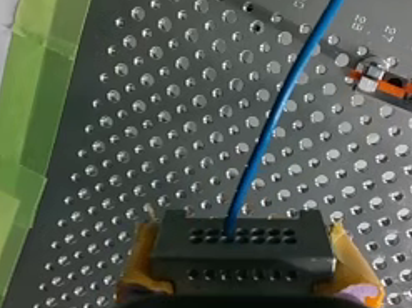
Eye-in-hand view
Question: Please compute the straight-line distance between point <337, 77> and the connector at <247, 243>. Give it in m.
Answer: 0.234 metres

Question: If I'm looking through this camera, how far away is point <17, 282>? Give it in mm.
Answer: 420 millimetres

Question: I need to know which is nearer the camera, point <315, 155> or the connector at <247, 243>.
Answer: the connector at <247, 243>

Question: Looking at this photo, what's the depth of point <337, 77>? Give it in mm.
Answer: 328 millimetres

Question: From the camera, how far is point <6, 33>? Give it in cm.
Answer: 37.6 centimetres

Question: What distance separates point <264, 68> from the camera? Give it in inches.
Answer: 13.3 inches

